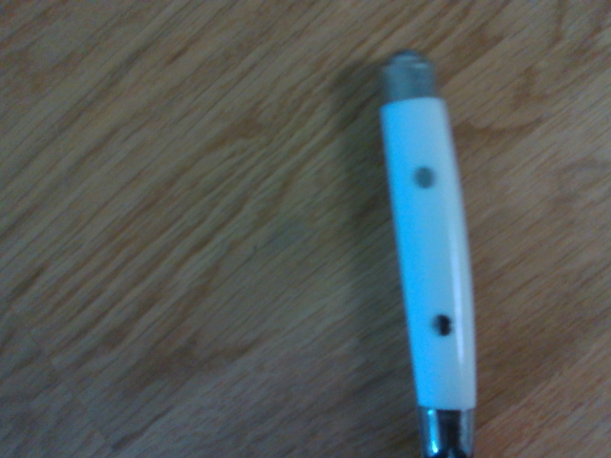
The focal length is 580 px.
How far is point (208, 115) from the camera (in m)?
0.16
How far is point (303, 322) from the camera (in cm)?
15.3
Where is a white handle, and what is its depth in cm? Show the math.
Position in the image: (430, 277)
Edge pixels: (398, 259), (469, 250)
Span in pixels = √((469 - 398)² + (259 - 250)²) = 72 px
True span ≈ 1.7 cm
Distance = focal length × true span / span in pixels = 580 × 1.7 / 72 = 13.7 cm
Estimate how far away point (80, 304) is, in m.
0.16
